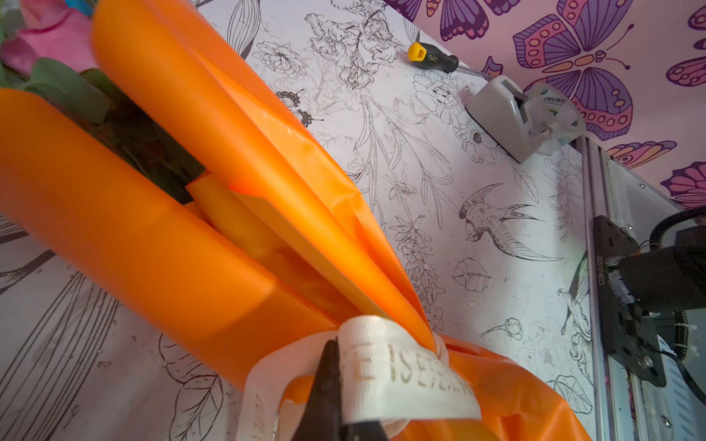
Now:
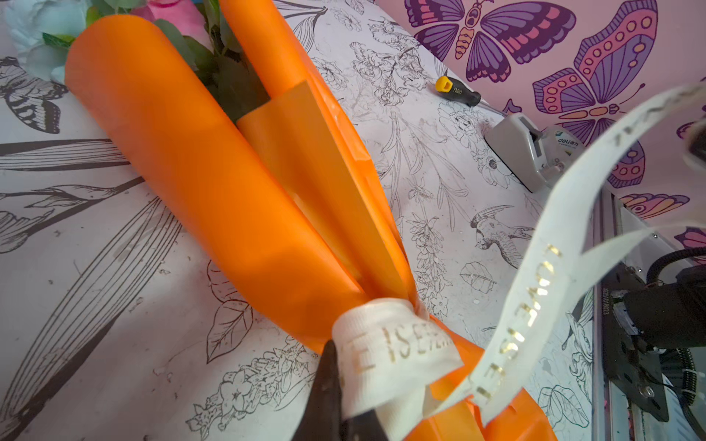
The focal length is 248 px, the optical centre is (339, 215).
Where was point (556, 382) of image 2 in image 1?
[558, 373]
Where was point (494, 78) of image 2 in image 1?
[471, 35]
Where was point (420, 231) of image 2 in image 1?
[406, 236]
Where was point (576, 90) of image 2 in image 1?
[559, 40]
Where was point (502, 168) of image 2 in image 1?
[487, 141]
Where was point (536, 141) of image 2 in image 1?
[522, 106]
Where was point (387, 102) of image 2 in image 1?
[355, 85]
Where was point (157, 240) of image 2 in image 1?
[89, 325]
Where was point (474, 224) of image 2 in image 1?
[463, 214]
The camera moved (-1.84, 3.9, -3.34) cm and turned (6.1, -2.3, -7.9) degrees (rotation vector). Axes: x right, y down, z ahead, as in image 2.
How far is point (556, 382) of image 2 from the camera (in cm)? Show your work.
Same point in image 1: (558, 373)
Lens distortion: small, but non-square pixels can throw off triangulation
Estimated depth ~ 24.6 cm
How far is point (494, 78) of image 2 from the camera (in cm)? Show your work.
Same point in image 1: (471, 35)
Lens distortion: small, but non-square pixels can throw off triangulation
Estimated depth ~ 52.8 cm
